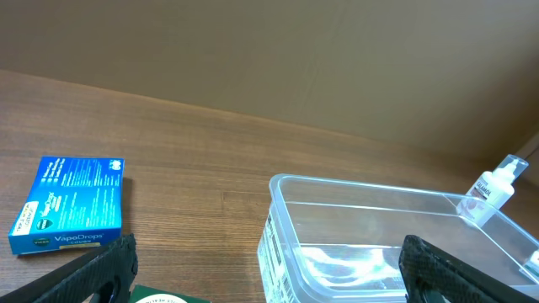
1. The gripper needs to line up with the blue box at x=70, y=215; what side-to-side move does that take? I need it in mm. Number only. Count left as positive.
182
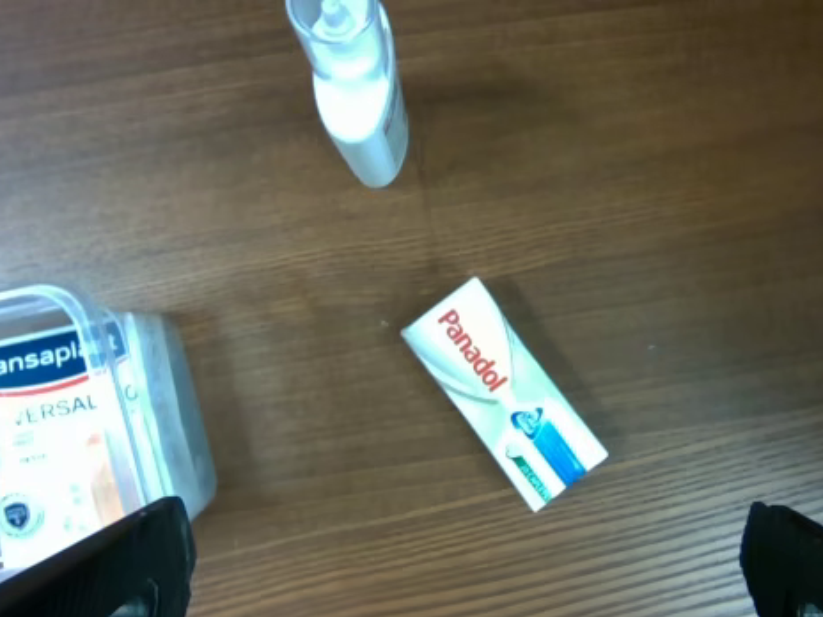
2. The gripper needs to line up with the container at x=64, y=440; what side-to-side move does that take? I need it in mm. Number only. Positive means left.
197
